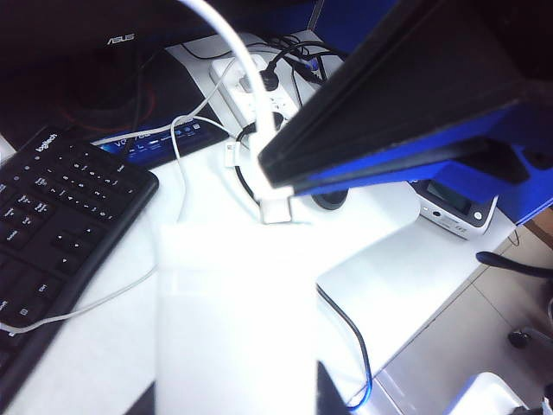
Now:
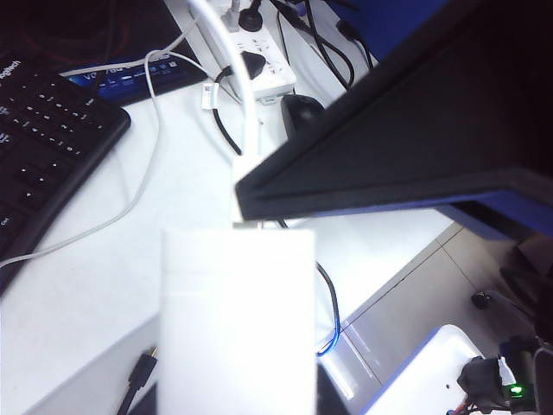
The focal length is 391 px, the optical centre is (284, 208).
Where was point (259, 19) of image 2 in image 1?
[275, 79]
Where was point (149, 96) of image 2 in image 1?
[174, 158]
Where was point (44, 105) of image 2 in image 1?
[79, 173]
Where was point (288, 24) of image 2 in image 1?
[302, 80]
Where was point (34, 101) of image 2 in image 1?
[70, 171]
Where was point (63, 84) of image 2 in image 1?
[96, 152]
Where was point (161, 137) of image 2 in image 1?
[186, 196]
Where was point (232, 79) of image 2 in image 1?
[253, 135]
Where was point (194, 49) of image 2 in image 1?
[216, 112]
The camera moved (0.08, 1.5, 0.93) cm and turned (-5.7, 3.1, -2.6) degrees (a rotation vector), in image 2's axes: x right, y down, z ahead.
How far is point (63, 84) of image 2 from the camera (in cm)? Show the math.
Match in image 1: (96, 152)
Lens distortion: small
With the camera's turn undone = (96, 152) rotated by (5.7, -3.1, 2.6) degrees = (69, 100)
Shift in y = 100 − 84 = 16 px
Pixels from centre = 100 − 208 = -108 px
Depth = (focal length × move down − pixels from centre × move ahead) / shift = (391 × 1.5 − (-108) × 0.93) / 16 = (586.5 − (-100.44)) / 16 = 686.94 / 16 = 42.9 cm
